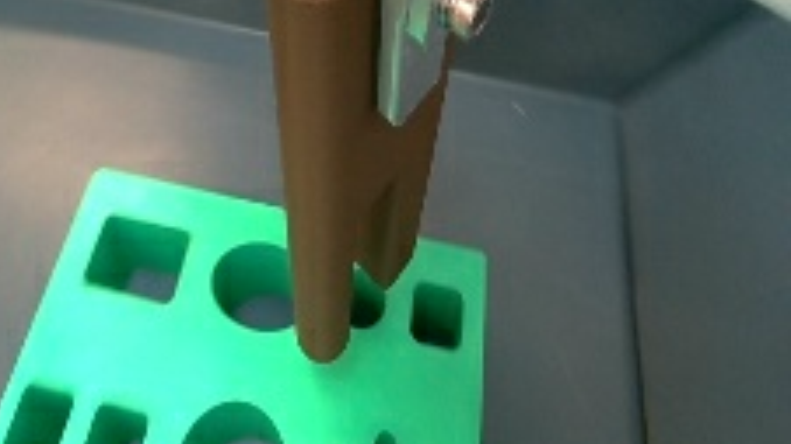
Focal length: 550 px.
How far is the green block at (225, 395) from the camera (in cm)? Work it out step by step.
Actual size ≈ 23.3 cm
Edges: (8, 389), (480, 404)
Size in pixels = √((480 - 8)² + (404 - 389)²) = 472 px
Depth = focal length · actual size / size in pixels = 550 · 23.3 / 472 = 27.2 cm
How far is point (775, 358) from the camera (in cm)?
26.4
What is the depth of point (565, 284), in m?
0.346
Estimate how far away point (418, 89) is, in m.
0.137
